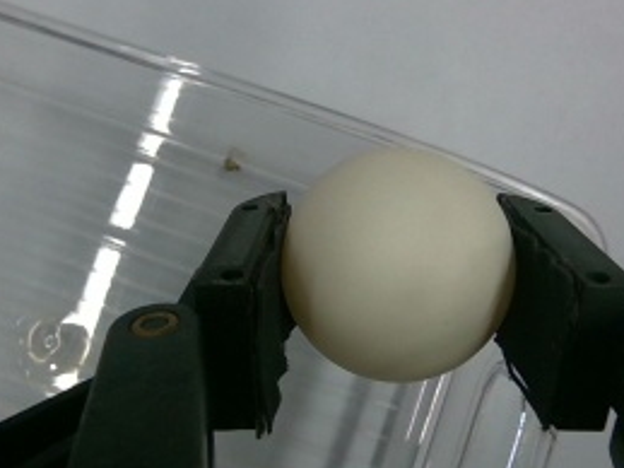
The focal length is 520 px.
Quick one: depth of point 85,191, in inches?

Somewhere near 7.1 in.

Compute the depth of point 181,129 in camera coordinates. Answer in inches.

7.1 in, roughly.

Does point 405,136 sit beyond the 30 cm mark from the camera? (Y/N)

N.

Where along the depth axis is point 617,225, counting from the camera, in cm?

Looks like 17.6 cm.

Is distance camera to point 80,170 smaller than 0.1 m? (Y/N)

N.

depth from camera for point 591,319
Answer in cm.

Point 591,319 sits about 6.7 cm away.

